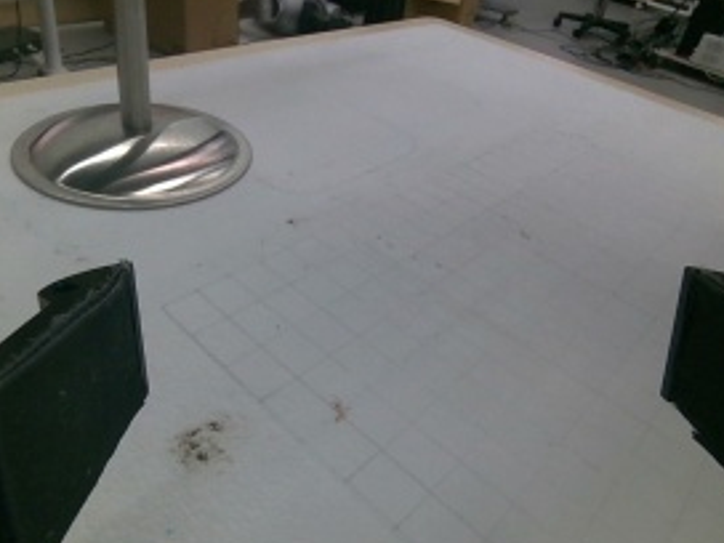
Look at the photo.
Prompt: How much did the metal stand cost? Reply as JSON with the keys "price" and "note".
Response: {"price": null, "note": "The photo doesn't show what the metal stand cost, so I can't tell."}

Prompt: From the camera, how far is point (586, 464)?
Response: 23.6 cm

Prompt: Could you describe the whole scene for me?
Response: A white tabletop with a faint pencil grid and a few dark and brownish marks fills most of the view, with two dark gripper fingers at the left and right edges. A shiny round metal base with a pole stands on the table. Behind it is a cluttered room with cables on the floor and the wheeled base of a chair.

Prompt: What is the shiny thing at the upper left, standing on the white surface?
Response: A round metal base with a pole

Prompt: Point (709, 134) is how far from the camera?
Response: 59.2 cm

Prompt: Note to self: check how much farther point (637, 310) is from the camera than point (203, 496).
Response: 12.8 cm

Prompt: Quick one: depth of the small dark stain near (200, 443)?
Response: 21.4 cm

